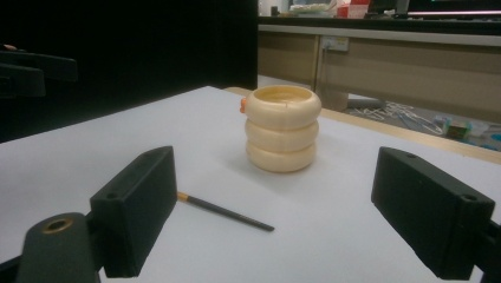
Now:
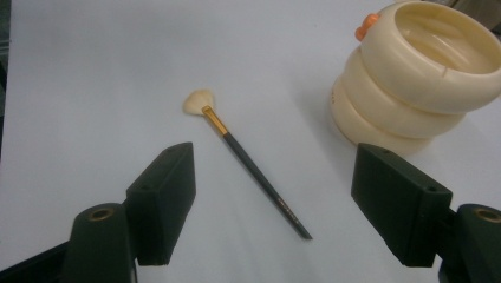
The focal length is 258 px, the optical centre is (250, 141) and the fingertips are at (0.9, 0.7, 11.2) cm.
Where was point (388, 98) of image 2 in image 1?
[272, 131]
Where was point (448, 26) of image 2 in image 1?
[286, 93]
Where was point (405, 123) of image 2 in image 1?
[290, 141]
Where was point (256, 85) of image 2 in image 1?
[196, 167]
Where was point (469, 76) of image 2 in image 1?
[299, 103]
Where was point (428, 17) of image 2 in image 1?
[274, 93]
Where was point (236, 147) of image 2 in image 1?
[197, 201]
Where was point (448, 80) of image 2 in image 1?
[290, 107]
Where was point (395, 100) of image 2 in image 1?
[276, 131]
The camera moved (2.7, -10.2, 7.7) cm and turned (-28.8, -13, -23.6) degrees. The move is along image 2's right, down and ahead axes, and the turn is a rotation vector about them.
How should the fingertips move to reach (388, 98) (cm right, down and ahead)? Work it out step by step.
Same point in image 1: (272, 131)
Lens distortion: small
With the camera's turn undone = (272, 131) rotated by (28.8, 13, 23.6) degrees = (374, 12)
Disparity in y = 12 − 98 = -86 px
Pixels from centre = 12 − 141 = -129 px
Depth = (focal length × move down − pixels from centre × move ahead) ÷ disparity = (258 × (-10.2) − (-129) × 7.7) ÷ (-86) = (-2631.6 − (-993.3)) ÷ (-86) = -1638.3 ÷ (-86) = 19.1 cm
Right of the camera = (x − centre x) × depth ÷ focal length = (388 − 250) × 19.1 ÷ 258 = 10.2 cm
Down from the camera = (y − centre y) × depth ÷ focal length = (98 − 141) × 19.1 ÷ 258 = -3.2 cm
From the fingertips = (right, down, depth) − fingertips = (10.2, -3.2, 19.1) − (0.9, 0.7, 11.2) = (9.3, -3.9, 7.9) cm
Is that point where the fingertips would close? no
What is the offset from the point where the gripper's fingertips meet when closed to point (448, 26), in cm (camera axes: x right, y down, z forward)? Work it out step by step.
Same point in image 1: (286, 93)
Lens distortion: small
With the camera's turn undone = (286, 93) rotated by (28.8, 13, 23.6) degrees = (421, -35)
Disparity in y = -35 − 26 = -61 px
Pixels from centre = -35 − 141 = -176 px
Depth = (focal length × move down − pixels from centre × move ahead) ÷ disparity = (258 × (-10.2) − (-176) × 7.7) ÷ (-61) = (-2631.6 − (-1355.2)) ÷ (-61) = -1276.4 ÷ (-61) = 20.9 cm
Right of the camera ≈ 16.3 cm
Down from the camera ≈ -9.4 cm
From the fingertips = (right, down, depth) − fingertips = (16.3, -9.4, 20.9) − (0.9, 0.7, 11.2) = (15.4, -10.1, 9.7) cm
Is that point where the fingertips would close? no
